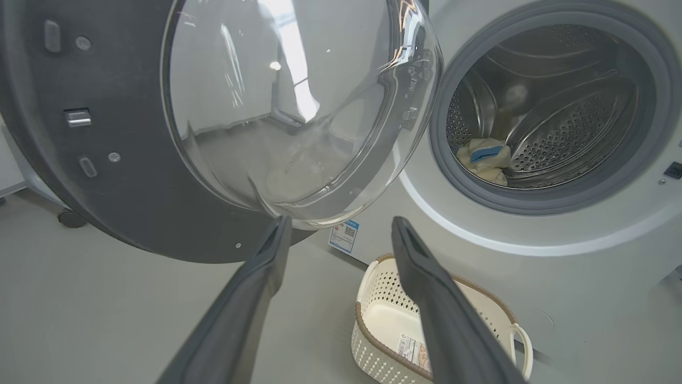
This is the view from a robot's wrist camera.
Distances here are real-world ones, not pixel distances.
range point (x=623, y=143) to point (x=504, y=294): 33.8 cm
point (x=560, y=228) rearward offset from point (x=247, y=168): 19.6 cm
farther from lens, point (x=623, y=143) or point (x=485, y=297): Point (x=485, y=297)
